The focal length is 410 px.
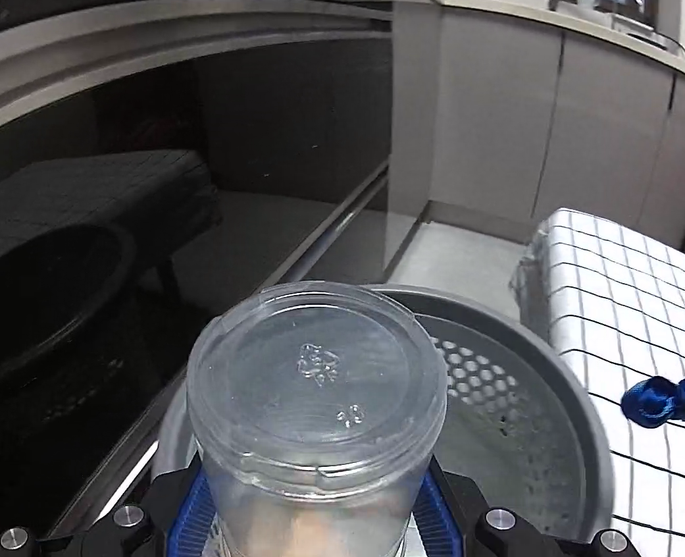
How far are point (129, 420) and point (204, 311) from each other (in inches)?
4.66

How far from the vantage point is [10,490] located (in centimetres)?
16.7

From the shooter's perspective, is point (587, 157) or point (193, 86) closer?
point (193, 86)

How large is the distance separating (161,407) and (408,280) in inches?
33.86

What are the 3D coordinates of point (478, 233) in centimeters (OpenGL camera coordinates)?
(46.5, 16.4, -133.1)

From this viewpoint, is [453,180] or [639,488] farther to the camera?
[453,180]

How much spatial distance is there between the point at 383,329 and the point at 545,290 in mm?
384

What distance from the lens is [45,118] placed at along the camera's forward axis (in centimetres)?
16.5

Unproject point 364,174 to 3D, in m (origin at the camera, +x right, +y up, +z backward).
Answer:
(0.039, 0.180, -0.677)

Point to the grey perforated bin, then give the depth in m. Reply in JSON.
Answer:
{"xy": [512, 384], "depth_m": 0.276}

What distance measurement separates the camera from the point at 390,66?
672mm

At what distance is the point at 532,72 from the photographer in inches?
38.29

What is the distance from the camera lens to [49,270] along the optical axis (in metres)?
0.193

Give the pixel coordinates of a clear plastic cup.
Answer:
(315, 424)

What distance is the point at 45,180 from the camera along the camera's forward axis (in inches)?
6.97

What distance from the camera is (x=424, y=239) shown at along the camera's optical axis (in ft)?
4.191

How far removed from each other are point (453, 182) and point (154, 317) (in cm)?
116.2

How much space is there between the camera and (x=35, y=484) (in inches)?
7.41

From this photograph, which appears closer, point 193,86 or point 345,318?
point 345,318
